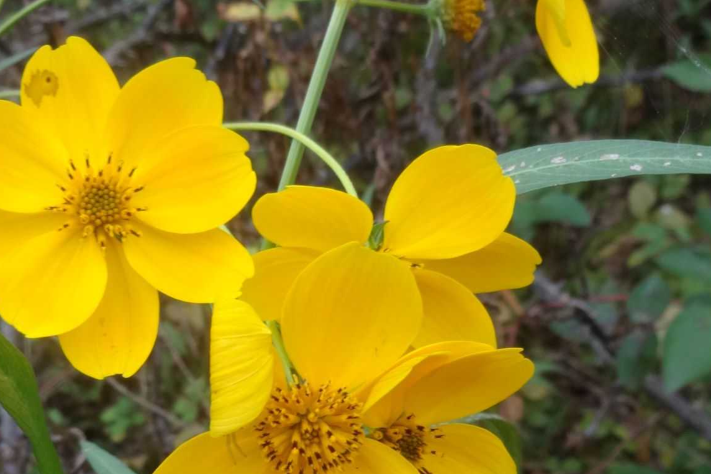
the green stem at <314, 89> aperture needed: 2 mm.
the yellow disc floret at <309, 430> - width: 14 mm.
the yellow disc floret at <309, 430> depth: 150 mm.
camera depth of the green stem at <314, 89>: 158 mm.
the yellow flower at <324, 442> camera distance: 149 mm.
